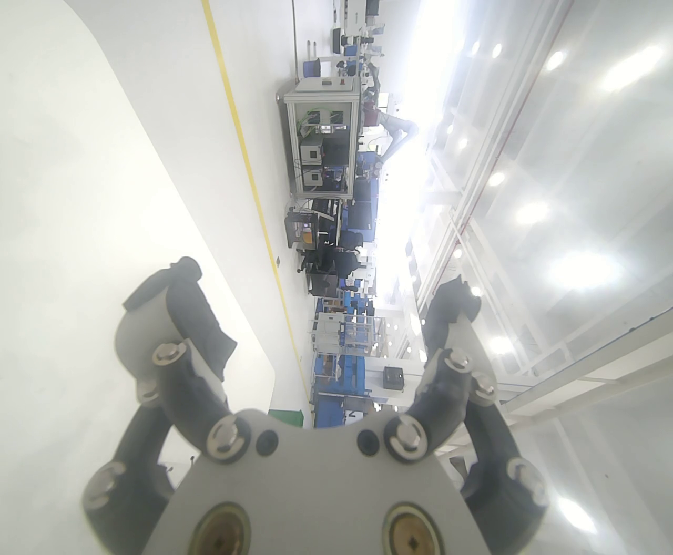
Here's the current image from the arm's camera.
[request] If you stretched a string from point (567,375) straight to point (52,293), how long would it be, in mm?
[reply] I'd say 7057 millimetres.
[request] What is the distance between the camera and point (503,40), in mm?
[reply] Approximately 6401 millimetres.
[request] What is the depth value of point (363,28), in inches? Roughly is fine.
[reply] It's 255 inches away.
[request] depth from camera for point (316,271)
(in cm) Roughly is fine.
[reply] It's about 471 centimetres away.
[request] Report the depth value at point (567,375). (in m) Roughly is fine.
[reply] Maybe 4.68 metres.
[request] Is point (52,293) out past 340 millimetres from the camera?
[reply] nope
